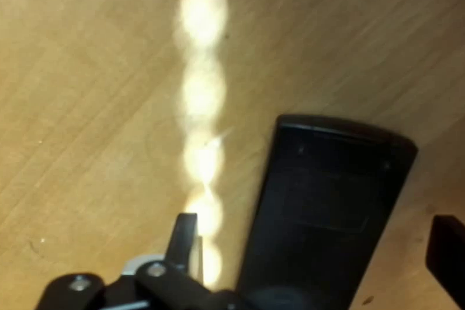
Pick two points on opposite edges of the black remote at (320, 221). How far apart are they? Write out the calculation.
Actual size ≈ 5.0 cm
Opposite edges: (256, 205), (380, 236)
Apparent size = √((380 − 256)² + (236 − 205)²) = 128 px
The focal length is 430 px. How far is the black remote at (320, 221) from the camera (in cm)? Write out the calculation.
Distance from the camera = focal length × actual size / apparent size = 430 × 5.0 / 128 = 16.8 cm
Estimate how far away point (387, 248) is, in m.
0.187
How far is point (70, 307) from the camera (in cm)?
9.8
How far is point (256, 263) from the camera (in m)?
0.179
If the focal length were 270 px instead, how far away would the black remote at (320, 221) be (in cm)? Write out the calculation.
Distance from the camera = focal length × actual size / apparent size = 270 × 5.0 / 128 = 10.5 cm
